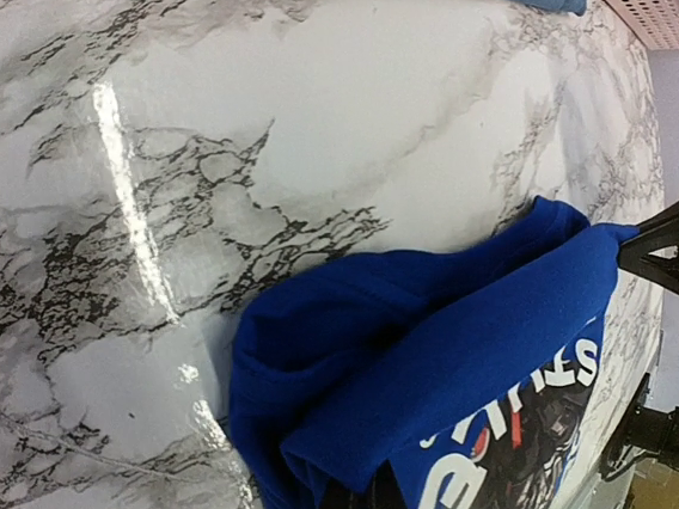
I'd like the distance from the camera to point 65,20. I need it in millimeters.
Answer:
82
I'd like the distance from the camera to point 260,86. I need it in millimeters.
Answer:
118
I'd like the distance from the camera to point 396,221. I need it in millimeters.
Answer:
155
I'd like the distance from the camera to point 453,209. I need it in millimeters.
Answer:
173
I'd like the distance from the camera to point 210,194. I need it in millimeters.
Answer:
113
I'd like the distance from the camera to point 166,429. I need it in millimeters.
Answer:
109
